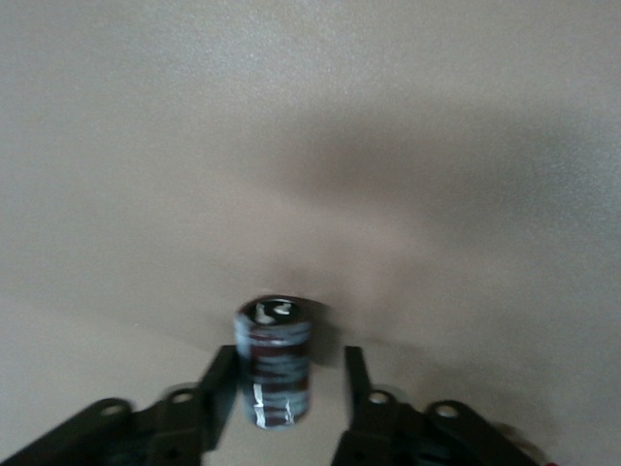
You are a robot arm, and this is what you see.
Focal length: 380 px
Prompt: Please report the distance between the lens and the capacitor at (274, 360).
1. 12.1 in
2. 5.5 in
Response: 2. 5.5 in

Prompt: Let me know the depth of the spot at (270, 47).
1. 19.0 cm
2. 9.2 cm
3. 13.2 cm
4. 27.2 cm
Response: 3. 13.2 cm

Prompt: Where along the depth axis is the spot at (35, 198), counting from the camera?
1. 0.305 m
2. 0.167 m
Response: 2. 0.167 m

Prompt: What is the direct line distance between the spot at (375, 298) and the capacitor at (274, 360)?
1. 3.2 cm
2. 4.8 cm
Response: 2. 4.8 cm

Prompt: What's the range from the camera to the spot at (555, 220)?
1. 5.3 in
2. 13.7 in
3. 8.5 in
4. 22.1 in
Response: 1. 5.3 in

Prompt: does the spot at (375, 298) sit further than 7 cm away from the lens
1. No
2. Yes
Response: 2. Yes

